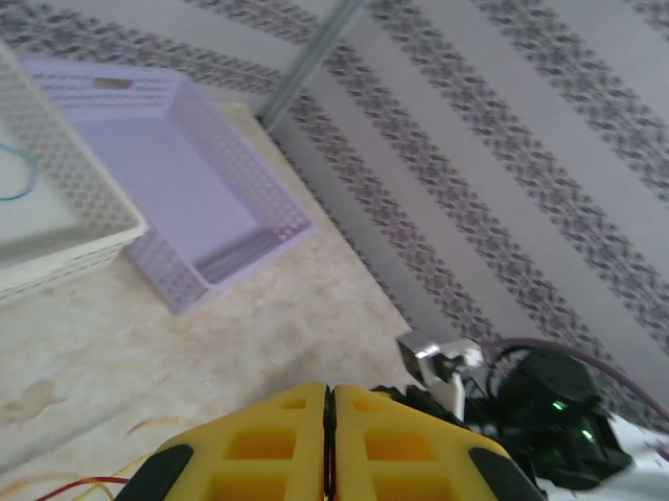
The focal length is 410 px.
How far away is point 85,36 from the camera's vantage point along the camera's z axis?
55.8 cm

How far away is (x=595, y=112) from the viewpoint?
635mm

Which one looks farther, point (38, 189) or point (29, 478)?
point (38, 189)

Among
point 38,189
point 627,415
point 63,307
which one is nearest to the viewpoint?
point 63,307

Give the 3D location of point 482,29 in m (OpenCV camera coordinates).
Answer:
(0.264, -0.383, 0.694)

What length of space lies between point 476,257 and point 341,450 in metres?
0.768

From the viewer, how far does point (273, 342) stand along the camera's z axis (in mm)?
550

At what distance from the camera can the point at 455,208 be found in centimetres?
78.1

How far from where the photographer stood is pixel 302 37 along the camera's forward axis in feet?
2.706

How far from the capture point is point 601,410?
425mm

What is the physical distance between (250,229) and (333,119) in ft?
1.189

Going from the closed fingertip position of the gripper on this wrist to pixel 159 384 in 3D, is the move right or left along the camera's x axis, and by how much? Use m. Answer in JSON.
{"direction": "left", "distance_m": 0.173}

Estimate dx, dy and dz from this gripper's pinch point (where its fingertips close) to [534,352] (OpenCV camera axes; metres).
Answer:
(0.188, 0.055, 0.278)

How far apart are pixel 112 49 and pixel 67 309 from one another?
41.1 cm

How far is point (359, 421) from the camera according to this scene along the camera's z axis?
0.072 metres

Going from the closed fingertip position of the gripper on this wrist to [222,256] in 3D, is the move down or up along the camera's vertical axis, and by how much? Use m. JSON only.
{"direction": "up", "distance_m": 0.031}

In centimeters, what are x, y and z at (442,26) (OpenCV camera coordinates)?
(20.6, -40.6, 72.8)

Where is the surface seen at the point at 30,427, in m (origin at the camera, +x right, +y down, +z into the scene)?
(-0.241, 0.141, 0.330)

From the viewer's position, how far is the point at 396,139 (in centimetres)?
81.6

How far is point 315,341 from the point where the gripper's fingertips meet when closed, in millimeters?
516

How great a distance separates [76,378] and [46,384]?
0.078ft

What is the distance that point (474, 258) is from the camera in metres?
0.780

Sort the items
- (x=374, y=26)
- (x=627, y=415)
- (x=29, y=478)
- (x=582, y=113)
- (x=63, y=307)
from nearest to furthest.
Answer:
(x=29, y=478) < (x=63, y=307) < (x=582, y=113) < (x=627, y=415) < (x=374, y=26)

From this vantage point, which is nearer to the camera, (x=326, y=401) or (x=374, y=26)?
(x=326, y=401)

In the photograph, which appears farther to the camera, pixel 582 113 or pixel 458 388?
pixel 582 113

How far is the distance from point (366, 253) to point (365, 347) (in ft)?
0.912

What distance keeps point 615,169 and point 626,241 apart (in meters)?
0.116
